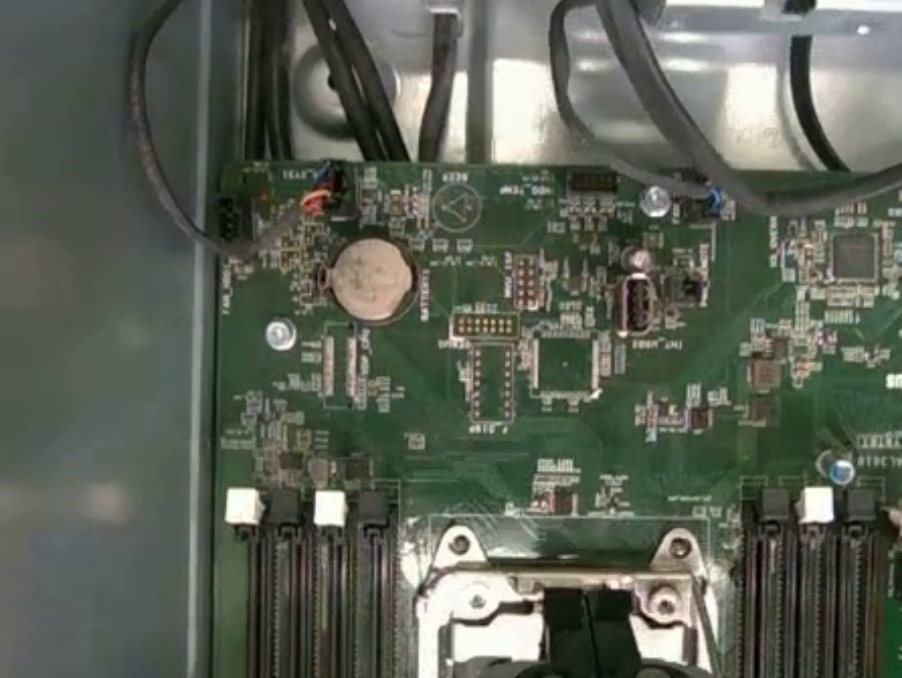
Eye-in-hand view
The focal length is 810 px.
the coin battery at <369, 280> width estimate (cm): 2.1
the coin battery at <369, 280> distance to camera (cm): 19.8
